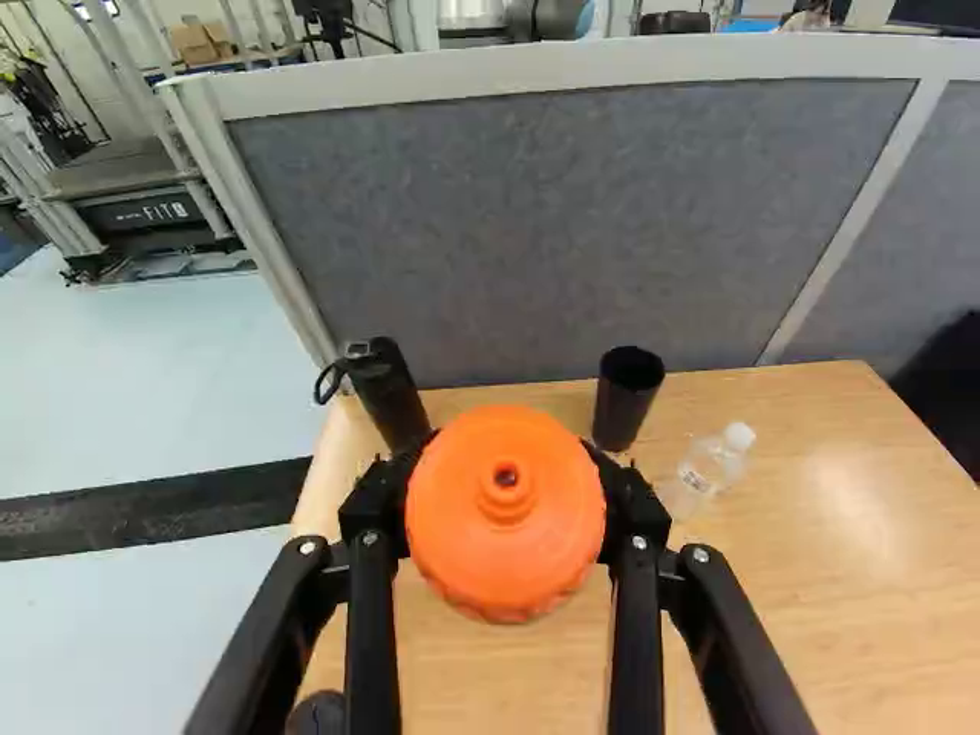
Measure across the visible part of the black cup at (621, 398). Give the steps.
Physical size ≈ 7.4 cm
Edges: (598, 387), (646, 410)
Size in the image = sqrt((646 - 598)^2 + (410 - 387)^2) = 53 px
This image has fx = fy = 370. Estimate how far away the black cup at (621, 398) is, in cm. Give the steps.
Distance from the camera = focal length * physical size / size in the image = 370 * 7.4 / 53 = 51.7 cm
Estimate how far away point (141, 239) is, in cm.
236.5
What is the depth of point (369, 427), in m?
0.68
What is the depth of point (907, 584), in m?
0.46
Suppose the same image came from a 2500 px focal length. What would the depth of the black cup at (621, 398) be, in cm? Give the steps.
Distance from the camera = focal length * physical size / size in the image = 2500 * 7.4 / 53 = 349.1 cm
